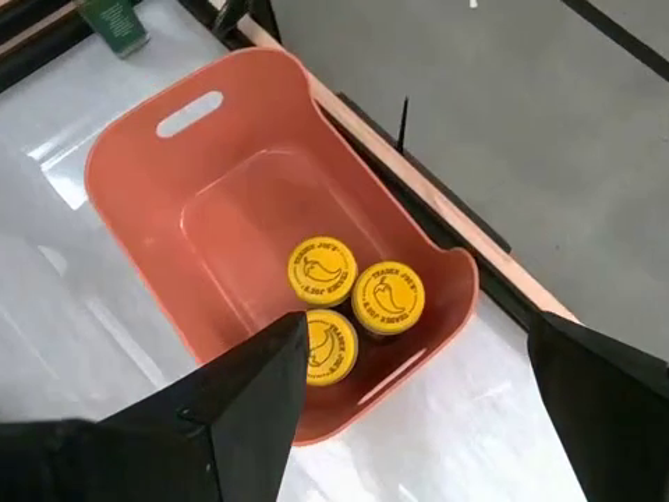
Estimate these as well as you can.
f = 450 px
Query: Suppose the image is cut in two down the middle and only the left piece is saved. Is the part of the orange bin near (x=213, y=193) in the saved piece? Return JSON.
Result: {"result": "yes"}
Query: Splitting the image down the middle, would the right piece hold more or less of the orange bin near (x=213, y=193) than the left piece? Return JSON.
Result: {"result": "less"}
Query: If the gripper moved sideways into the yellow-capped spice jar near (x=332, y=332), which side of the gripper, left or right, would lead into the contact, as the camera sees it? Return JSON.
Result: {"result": "left"}
